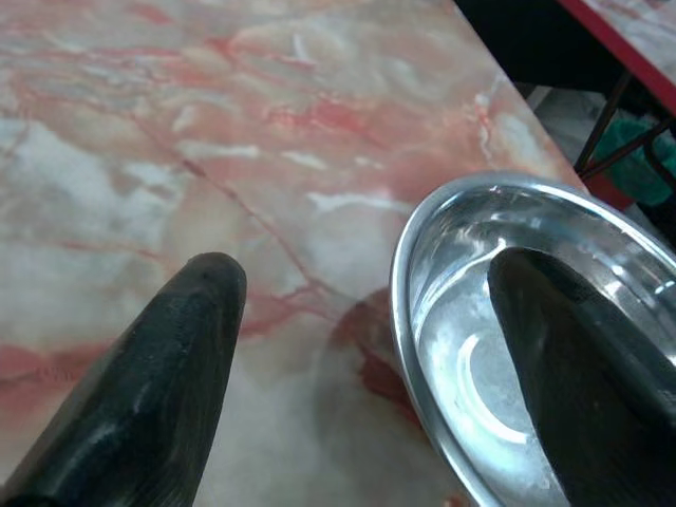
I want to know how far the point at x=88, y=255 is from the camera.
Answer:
0.153 metres.
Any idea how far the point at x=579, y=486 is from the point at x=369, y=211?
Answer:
0.149 metres.
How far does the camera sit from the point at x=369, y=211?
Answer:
0.204 metres.
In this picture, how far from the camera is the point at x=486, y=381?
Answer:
0.166 metres.
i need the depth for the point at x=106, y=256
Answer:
0.154 metres.
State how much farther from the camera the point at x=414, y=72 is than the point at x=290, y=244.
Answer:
0.112 metres.
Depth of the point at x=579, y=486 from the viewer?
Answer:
0.069 metres.
